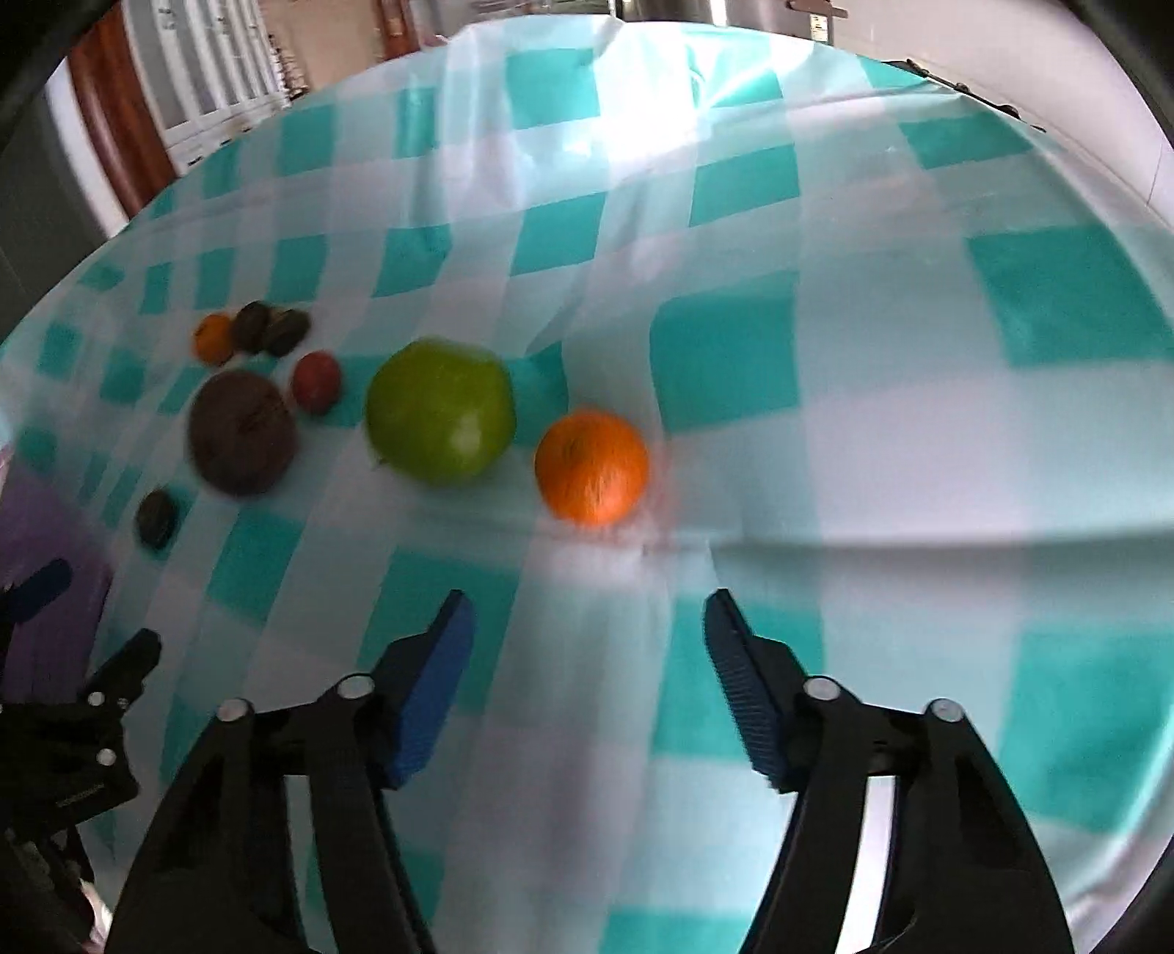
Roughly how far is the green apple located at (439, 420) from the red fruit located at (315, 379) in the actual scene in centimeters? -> 11.1 cm.
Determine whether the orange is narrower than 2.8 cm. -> Nope.
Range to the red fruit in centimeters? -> 20.4 cm.
